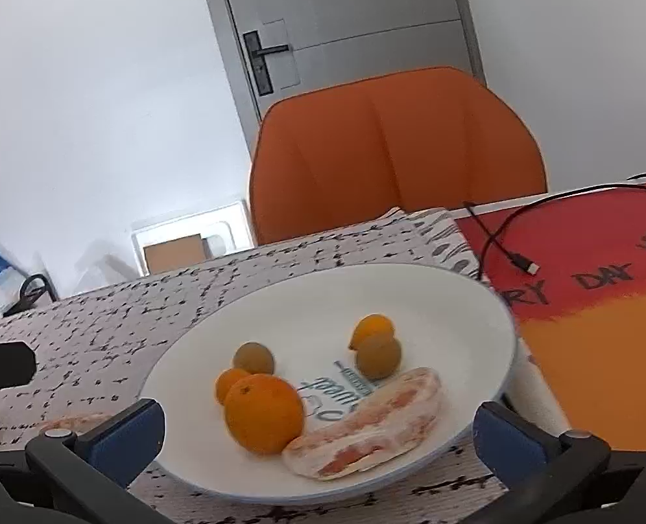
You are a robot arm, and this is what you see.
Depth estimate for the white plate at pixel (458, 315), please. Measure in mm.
approx. 266mm
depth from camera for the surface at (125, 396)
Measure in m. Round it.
approx. 0.32m
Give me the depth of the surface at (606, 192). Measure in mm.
approx. 470mm
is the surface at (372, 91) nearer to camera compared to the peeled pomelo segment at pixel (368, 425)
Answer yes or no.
no
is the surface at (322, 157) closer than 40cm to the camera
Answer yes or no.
no
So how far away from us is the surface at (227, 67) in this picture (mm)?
approx. 1549mm
